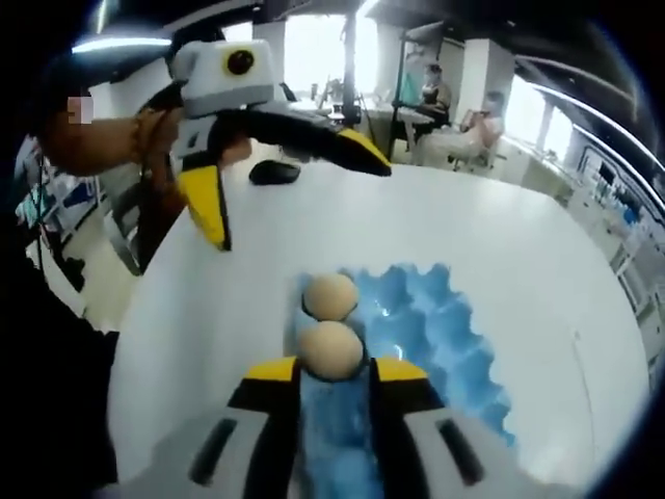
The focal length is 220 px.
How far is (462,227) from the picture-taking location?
304 mm

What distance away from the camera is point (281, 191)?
35.4 centimetres

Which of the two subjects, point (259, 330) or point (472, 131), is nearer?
point (259, 330)

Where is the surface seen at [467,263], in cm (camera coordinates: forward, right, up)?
(24.5, 17.0, -0.9)

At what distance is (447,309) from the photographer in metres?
0.169

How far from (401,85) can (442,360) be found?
1.689 metres

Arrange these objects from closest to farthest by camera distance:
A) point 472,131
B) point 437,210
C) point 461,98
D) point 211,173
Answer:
point 211,173
point 437,210
point 472,131
point 461,98

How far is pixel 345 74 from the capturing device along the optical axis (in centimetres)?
45.4

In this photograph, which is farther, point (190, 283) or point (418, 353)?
point (190, 283)

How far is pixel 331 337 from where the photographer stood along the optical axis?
12.0 cm

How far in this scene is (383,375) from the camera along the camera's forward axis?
87 mm

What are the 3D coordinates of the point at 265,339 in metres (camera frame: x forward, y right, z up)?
(0.171, -0.060, -0.071)

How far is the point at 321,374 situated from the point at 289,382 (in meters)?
0.040

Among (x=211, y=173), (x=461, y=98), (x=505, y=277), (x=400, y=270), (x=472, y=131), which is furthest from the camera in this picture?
(x=461, y=98)

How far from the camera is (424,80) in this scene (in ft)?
3.489

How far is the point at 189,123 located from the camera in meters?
0.114

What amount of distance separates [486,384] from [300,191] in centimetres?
36.1

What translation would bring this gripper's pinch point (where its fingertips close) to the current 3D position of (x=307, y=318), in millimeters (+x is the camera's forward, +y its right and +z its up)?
(25, -32, 10)

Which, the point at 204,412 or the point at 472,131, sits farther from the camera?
the point at 472,131

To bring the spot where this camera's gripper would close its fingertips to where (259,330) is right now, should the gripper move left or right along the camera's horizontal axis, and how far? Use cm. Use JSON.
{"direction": "left", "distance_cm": 7.9}

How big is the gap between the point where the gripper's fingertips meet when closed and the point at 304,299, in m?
0.055

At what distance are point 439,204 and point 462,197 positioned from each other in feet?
0.300

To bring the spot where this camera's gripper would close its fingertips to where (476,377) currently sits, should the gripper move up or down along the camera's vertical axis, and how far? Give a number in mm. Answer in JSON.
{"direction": "down", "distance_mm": 38}

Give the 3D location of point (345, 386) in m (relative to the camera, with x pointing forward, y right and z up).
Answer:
(0.122, 0.006, -0.083)

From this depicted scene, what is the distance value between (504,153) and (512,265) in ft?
11.030

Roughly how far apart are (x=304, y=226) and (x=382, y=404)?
9.74 inches

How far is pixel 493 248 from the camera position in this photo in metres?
0.270
